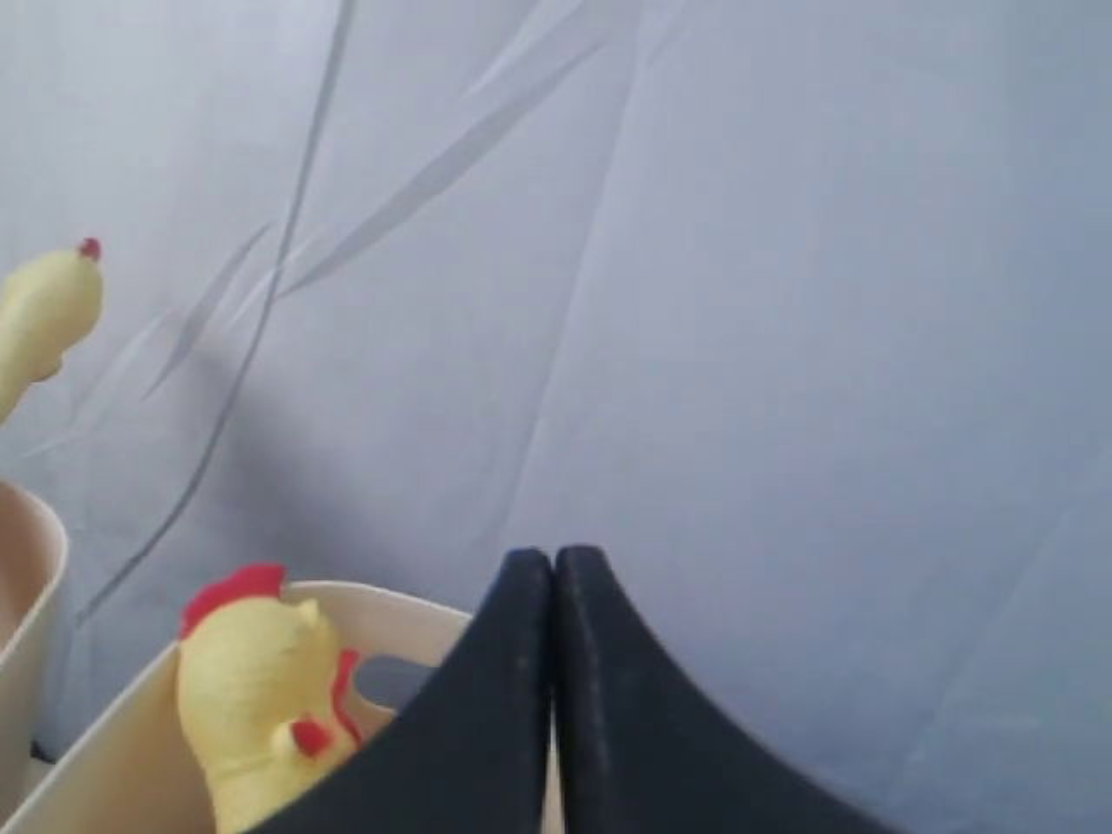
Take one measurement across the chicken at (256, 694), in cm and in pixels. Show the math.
Real size ≈ 5.9 cm
Edge pixels: (181, 721), (356, 660)
Size in the image = √((356 − 181)² + (721 − 660)²) = 185 px
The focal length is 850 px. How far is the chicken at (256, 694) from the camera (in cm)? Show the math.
Distance from the camera = focal length × real size / size in the image = 850 × 5.9 / 185 = 27.1 cm
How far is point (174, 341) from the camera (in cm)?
46.7
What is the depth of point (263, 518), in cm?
49.4
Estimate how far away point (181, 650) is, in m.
0.277
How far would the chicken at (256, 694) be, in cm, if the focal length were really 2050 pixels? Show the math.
Distance from the camera = focal length × real size / size in the image = 2050 × 5.9 / 185 = 65.4 cm
